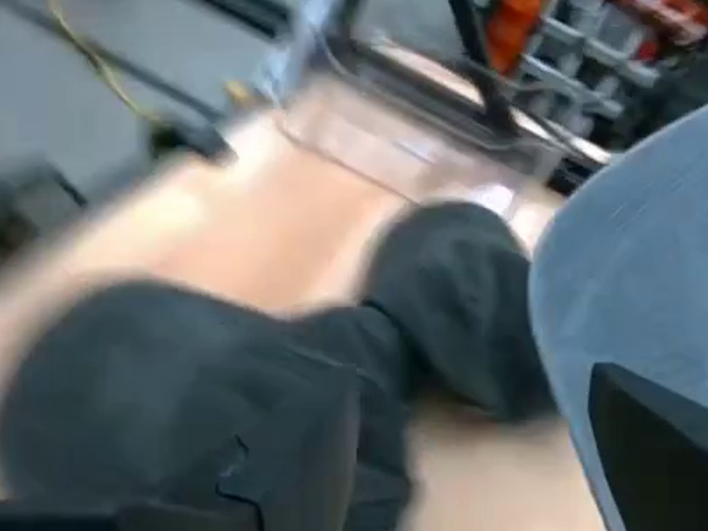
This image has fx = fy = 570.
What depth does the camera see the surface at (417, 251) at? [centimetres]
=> About 36.1cm from the camera.
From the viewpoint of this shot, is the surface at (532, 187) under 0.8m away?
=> yes
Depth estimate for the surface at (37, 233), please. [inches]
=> It's 13.7in away.
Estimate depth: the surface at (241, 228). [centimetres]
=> About 42.5cm.
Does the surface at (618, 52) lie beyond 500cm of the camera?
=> no
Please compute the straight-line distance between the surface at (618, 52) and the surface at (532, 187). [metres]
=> Best guess: 1.961m.
